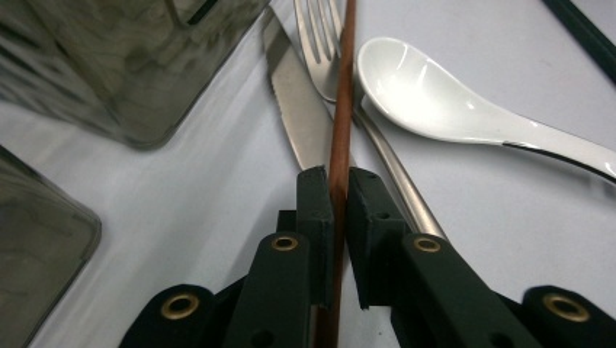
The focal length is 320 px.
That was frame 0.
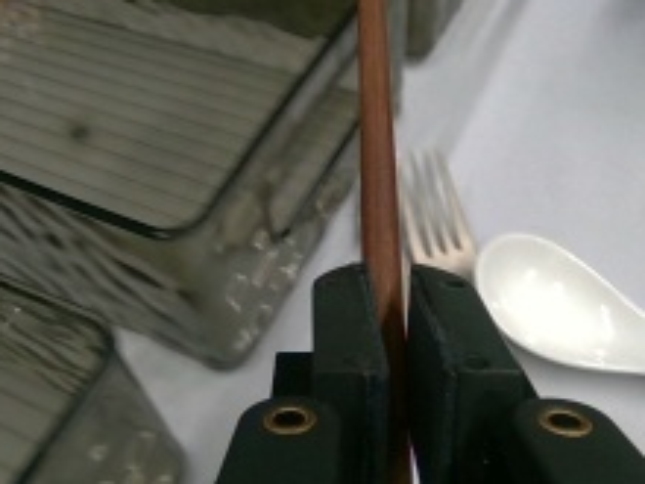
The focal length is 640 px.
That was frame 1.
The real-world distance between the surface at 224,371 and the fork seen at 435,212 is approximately 10.3 cm.
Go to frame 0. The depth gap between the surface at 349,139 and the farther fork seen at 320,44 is 2.5 cm.
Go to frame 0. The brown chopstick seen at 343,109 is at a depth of 13.4 cm.
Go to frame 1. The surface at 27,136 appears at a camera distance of 29.7 cm.
